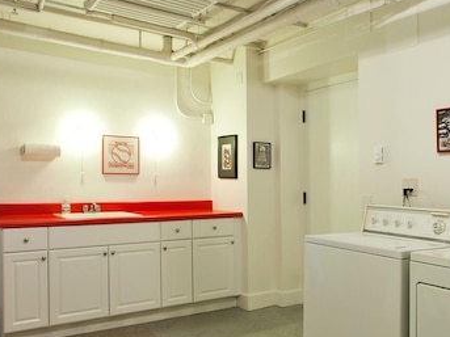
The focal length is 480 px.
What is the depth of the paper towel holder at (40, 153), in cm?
403.1
